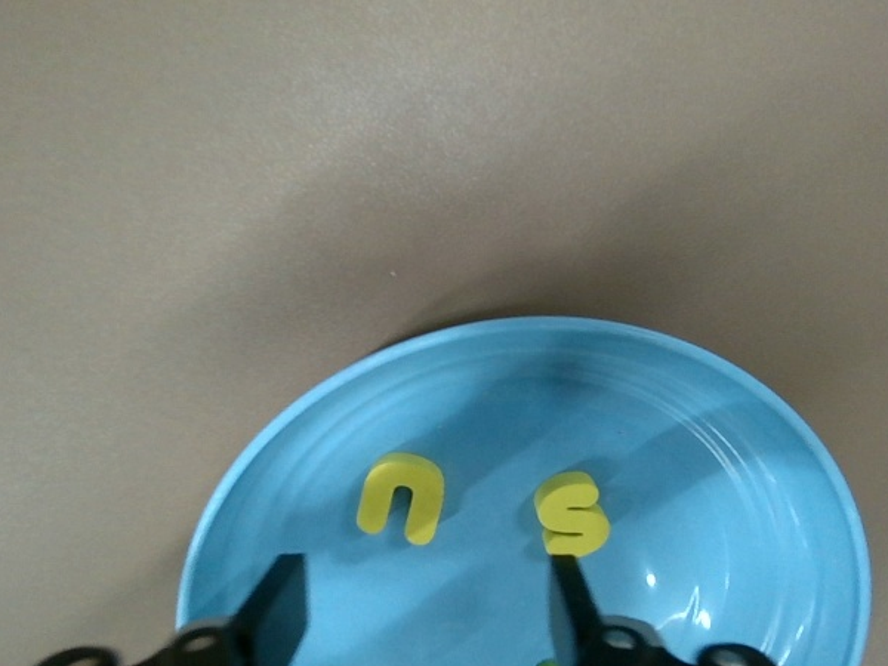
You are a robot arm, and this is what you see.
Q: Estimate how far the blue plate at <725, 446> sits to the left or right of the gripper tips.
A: right by 0.084 m
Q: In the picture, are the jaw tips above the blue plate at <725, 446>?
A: no
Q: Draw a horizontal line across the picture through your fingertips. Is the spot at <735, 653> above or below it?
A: below
